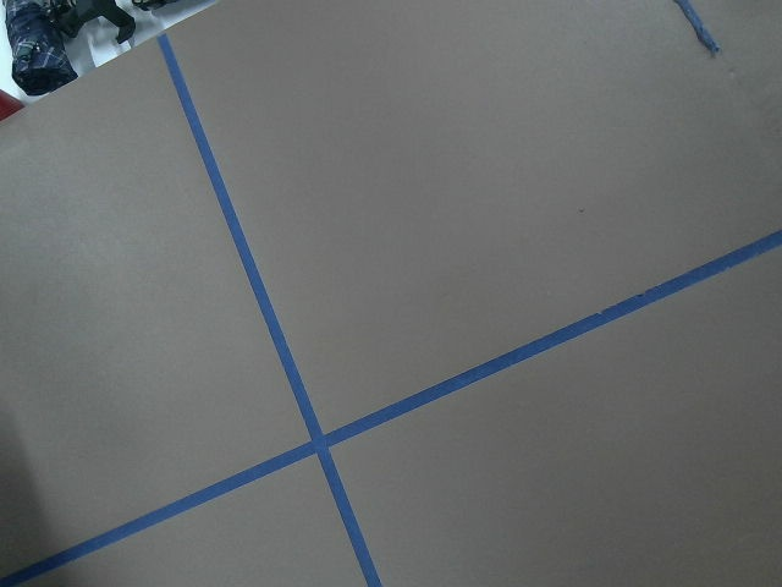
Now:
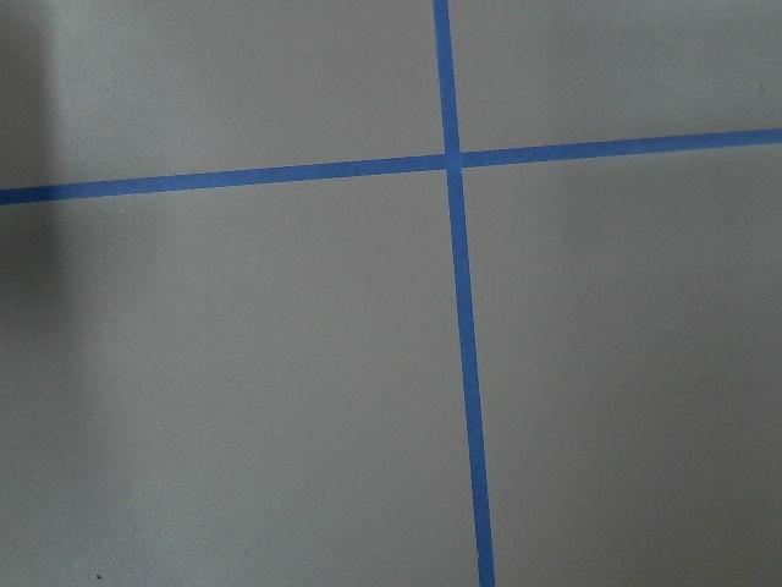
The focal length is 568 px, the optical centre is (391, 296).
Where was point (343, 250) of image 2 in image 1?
[259, 545]
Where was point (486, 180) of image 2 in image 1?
[351, 450]
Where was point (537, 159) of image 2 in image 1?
[385, 419]
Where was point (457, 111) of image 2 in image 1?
[311, 402]
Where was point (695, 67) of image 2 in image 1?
[484, 300]
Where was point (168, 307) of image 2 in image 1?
out of view
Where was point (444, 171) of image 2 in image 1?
[315, 455]
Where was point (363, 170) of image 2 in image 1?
[255, 475]
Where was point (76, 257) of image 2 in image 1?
out of view
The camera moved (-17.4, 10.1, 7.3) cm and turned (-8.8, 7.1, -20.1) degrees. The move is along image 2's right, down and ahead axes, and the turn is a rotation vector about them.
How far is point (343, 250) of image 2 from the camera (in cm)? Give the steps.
In image 1: (259, 545)
Lens distortion: small
Without the rotation = (259, 545) rotated by (8.8, -7.1, 20.1) degrees = (128, 386)
Shift in x = 128 − 343 = -215 px
Pixels from centre = 128 − 391 = -263 px
Depth = (focal length × move right − pixels from centre × move ahead) / shift = (568 × (-17.4) − (-263) × 7.3) / (-215) = (-9883.2 − (-1919.9)) / (-215) = -7963.3 / (-215) = 37.0 cm
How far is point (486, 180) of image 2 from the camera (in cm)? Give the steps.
In image 1: (351, 450)
Lens distortion: small
Without the rotation = (351, 450) rotated by (8.8, -7.1, 20.1) degrees = (247, 328)
Shift in x = 247 − 486 = -239 px
Pixels from centre = 247 − 391 = -144 px
Depth = (focal length × move right − pixels from centre × move ahead) / shift = (568 × (-17.4) − (-144) × 7.3) / (-239) = (-9883.2 − (-1051.2)) / (-239) = -8832 / (-239) = 37.0 cm
